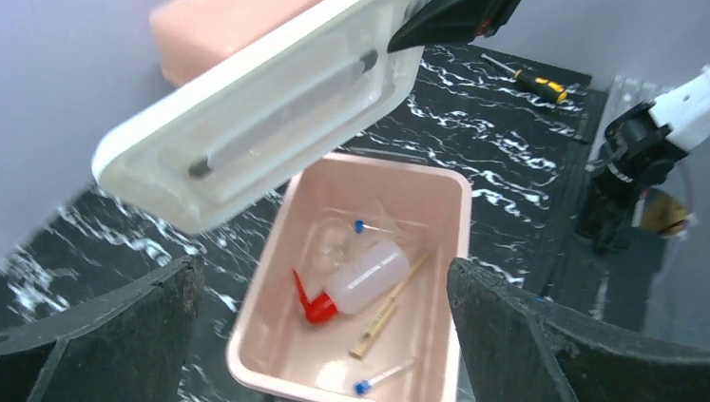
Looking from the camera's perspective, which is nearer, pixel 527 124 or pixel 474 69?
pixel 527 124

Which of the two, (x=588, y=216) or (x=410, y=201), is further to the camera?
(x=588, y=216)

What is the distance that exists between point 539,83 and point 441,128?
22.0 cm

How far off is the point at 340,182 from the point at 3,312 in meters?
0.521

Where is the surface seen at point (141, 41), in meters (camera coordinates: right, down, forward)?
(-0.369, -0.275, 0.691)

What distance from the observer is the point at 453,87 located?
0.823 m

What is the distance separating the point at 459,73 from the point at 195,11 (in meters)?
0.509

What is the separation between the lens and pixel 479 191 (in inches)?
26.43

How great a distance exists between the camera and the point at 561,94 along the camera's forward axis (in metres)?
0.785

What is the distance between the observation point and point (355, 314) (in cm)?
54.4

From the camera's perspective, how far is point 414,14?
352 mm

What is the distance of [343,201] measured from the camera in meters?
0.578

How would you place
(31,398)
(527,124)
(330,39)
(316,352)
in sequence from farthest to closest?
(527,124), (316,352), (330,39), (31,398)

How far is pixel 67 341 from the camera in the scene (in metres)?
0.070

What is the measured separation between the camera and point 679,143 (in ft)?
1.733

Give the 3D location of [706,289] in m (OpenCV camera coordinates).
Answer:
(0.469, 0.119, 0.568)

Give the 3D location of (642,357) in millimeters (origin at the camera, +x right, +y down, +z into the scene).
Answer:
(43, 24, 63)

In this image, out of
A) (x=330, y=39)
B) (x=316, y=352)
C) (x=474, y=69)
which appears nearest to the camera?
(x=330, y=39)

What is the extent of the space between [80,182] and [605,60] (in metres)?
0.988

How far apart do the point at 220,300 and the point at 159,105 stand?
14.20 inches

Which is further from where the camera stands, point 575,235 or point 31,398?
point 575,235

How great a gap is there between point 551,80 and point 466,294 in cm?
82.7

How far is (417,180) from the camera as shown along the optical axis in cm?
51.7
